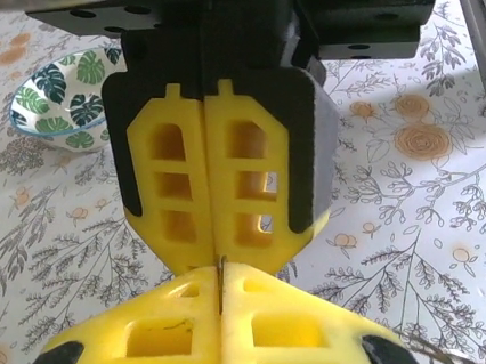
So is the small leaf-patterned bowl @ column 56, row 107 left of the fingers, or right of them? Left.
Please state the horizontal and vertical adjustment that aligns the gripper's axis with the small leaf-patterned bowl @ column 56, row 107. 154 mm left, 98 mm down.
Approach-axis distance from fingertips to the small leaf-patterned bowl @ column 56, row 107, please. About 320 mm.
